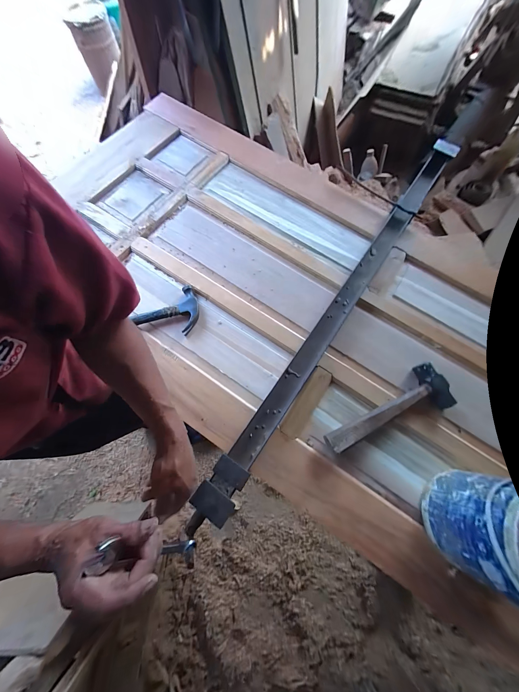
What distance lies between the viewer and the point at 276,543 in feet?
3.383

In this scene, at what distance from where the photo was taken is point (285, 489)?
1.577 ft

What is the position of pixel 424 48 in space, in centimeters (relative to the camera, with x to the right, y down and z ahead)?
(98.8, -178.1, 143.0)

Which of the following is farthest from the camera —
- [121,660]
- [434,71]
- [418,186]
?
[434,71]

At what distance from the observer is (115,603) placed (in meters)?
0.218

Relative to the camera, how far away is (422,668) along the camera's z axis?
907 millimetres

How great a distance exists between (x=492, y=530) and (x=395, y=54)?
7.988ft

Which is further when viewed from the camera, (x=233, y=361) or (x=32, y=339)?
(x=233, y=361)

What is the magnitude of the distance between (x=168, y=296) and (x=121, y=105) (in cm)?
169.6

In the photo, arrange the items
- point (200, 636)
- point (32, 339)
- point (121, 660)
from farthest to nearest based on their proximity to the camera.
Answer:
point (200, 636)
point (121, 660)
point (32, 339)

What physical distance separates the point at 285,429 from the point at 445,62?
2.398 metres

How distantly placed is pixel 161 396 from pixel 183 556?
1025 mm

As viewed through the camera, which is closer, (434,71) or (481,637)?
(481,637)

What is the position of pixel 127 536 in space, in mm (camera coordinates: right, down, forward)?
(-146, 211, 264)

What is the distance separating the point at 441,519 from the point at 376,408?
215 millimetres

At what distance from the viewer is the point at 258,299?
24.34 inches

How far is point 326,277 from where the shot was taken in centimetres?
63.9

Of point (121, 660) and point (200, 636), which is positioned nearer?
point (121, 660)

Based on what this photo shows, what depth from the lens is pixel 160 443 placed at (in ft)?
1.130

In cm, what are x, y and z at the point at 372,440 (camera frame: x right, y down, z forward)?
(24.9, 20.8, 52.7)

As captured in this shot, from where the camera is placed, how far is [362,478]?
502 millimetres

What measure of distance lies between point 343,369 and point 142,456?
1057 millimetres

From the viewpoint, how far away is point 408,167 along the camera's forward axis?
1443 mm
